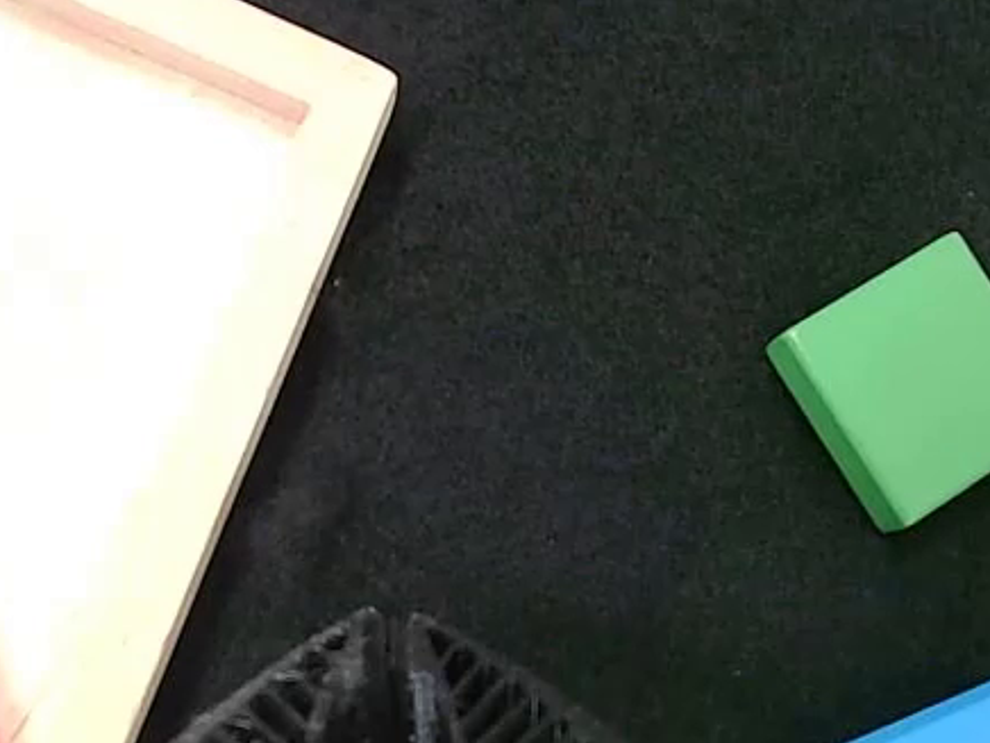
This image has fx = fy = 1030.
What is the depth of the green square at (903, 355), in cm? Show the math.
Real size ≈ 3.5 cm
Edges: (859, 287), (980, 476)
Size in pixels = √((980 − 859)² + (476 − 287)²) = 224 px
Distance = focal length × real size / size in pixels = 1030 × 3.5 / 224 = 16.1 cm
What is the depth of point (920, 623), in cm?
16.6
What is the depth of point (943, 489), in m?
0.161
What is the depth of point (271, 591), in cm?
15.0
